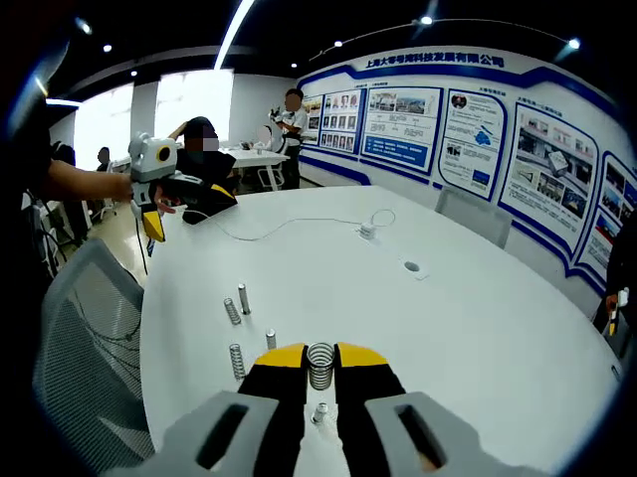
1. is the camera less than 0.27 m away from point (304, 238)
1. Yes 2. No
2
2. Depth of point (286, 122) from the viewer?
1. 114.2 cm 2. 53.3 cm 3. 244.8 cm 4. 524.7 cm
3
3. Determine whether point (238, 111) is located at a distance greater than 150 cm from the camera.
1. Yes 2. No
1
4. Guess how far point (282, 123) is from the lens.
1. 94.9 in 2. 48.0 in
1
